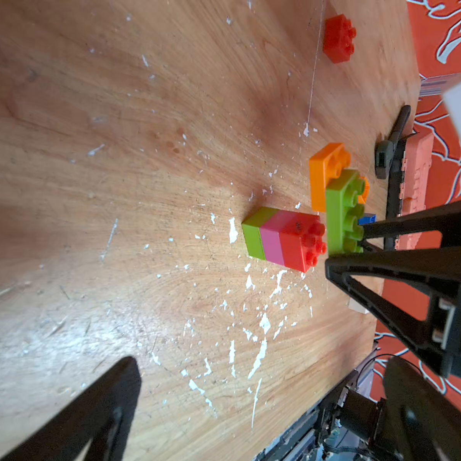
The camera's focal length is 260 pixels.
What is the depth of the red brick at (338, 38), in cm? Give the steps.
Physical span ≈ 3.1 cm
Edges: (323, 37), (353, 40)
Span in pixels = √((353 − 323)² + (40 − 37)²) = 30 px
Distance from the camera = focal length × physical span ÷ span in pixels = 260 × 3.1 ÷ 30 = 26.9 cm
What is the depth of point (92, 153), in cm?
12.7
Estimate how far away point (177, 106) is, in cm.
15.8
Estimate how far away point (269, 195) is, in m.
0.245
